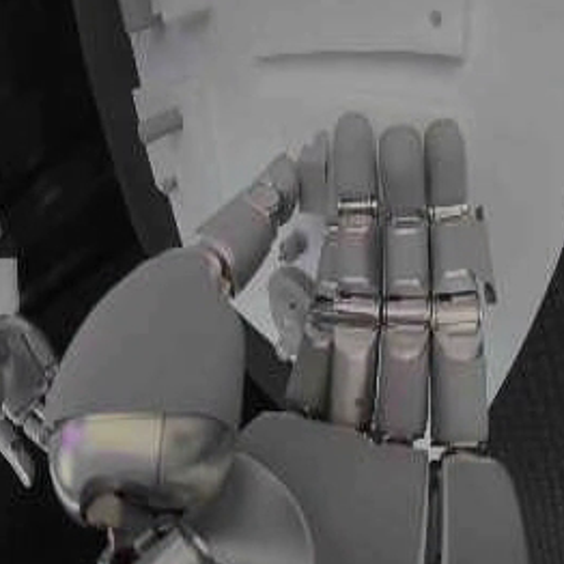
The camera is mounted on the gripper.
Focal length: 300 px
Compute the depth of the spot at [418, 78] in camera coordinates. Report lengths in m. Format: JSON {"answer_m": 0.094}
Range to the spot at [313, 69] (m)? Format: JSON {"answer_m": 0.126}
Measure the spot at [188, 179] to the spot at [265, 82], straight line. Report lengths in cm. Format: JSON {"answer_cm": 13.4}
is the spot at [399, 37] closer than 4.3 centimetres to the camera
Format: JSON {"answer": false}
